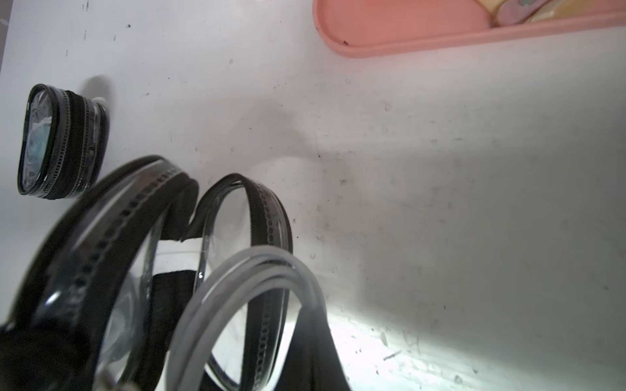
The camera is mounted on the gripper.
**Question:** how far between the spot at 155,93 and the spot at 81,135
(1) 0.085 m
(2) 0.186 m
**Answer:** (1)

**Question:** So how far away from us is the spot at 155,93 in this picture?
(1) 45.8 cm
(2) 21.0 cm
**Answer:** (2)

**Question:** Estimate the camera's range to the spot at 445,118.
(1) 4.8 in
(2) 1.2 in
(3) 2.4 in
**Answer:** (1)

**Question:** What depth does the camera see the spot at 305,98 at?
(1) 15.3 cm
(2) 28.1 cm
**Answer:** (1)

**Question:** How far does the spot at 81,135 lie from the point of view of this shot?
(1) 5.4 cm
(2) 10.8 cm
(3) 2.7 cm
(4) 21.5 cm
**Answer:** (4)

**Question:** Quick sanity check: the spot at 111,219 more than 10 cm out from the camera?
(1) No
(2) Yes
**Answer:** (1)

